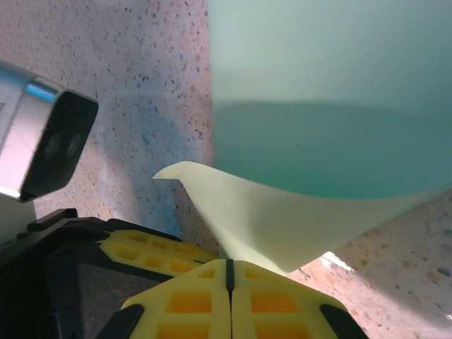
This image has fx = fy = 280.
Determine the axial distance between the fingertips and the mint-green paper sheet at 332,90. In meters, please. About 0.020 m.
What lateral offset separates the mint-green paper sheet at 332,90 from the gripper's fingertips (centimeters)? 3.1 cm to the right.
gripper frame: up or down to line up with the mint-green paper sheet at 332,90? Up.
